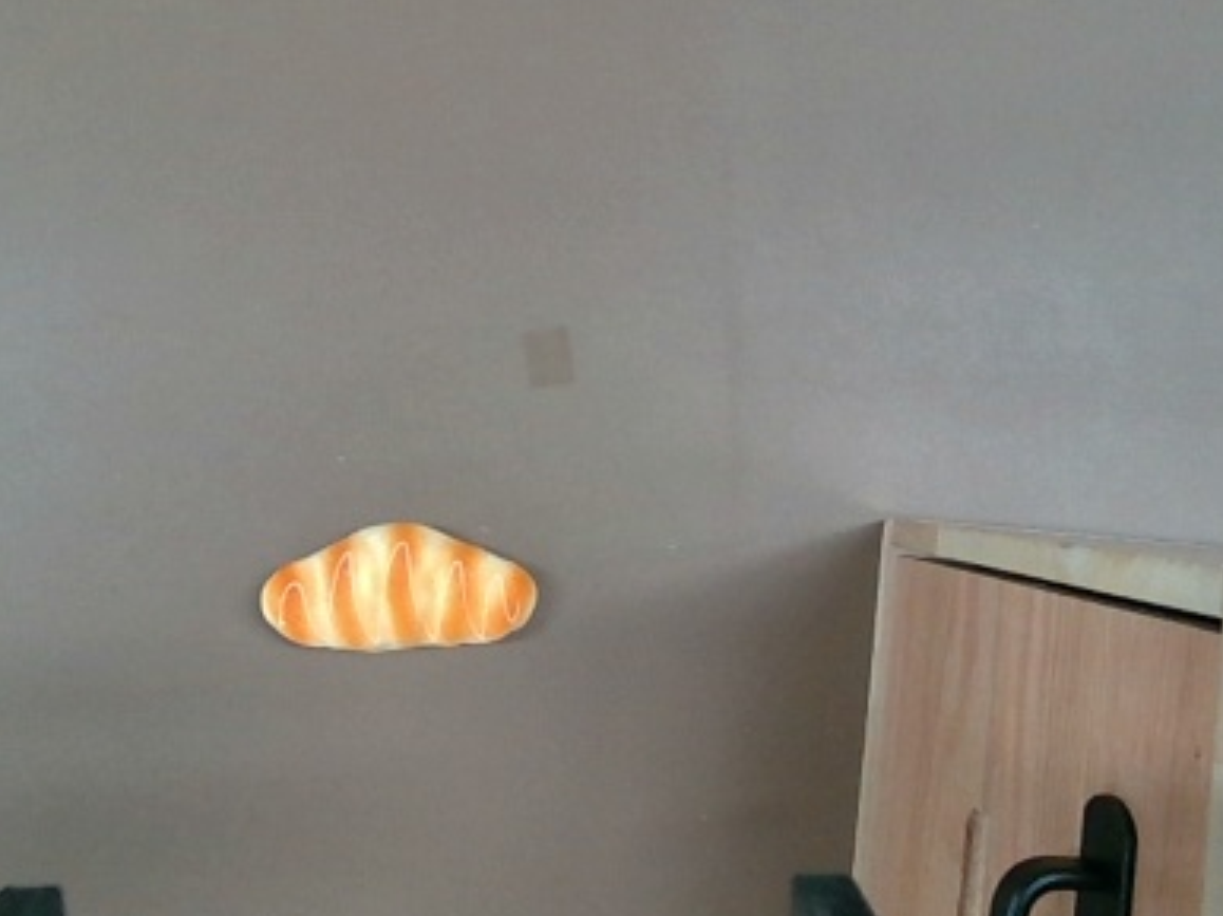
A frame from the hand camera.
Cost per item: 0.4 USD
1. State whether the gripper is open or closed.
The gripper is open.
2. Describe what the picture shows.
An orange and cream striped bread roll lies on a plain grey surface, with a wooden piece bearing a black handle at the lower right and dark gripper tips at the bottom edge.
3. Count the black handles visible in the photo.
There is one black handle.
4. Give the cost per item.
0.4 USD
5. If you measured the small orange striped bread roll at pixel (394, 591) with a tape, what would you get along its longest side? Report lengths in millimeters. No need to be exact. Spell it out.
one hundred thirty-five millimetres
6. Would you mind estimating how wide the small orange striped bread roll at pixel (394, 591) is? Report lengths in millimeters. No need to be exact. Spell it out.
sixty-one millimetres
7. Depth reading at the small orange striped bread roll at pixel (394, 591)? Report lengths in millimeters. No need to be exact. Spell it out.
six hundred millimetres
